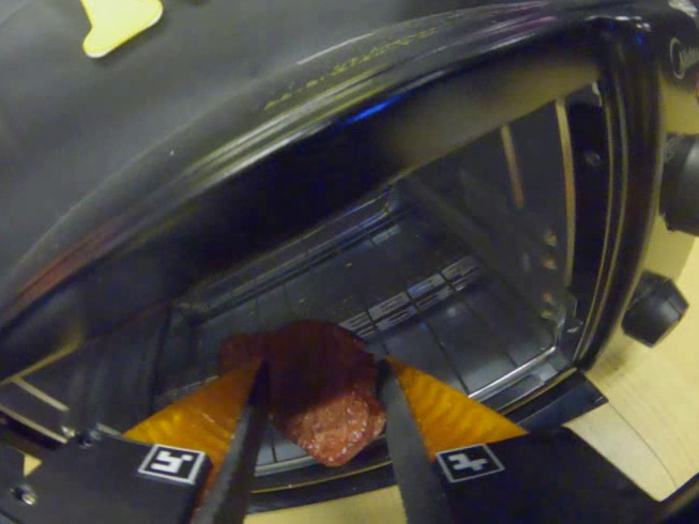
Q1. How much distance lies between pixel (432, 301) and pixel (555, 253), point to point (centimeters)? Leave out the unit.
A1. 8.6

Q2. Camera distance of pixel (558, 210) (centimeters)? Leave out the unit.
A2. 10.0

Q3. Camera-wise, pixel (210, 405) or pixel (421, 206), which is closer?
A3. pixel (210, 405)

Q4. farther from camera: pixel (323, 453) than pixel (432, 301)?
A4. no

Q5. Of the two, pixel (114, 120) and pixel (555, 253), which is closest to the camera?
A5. pixel (555, 253)

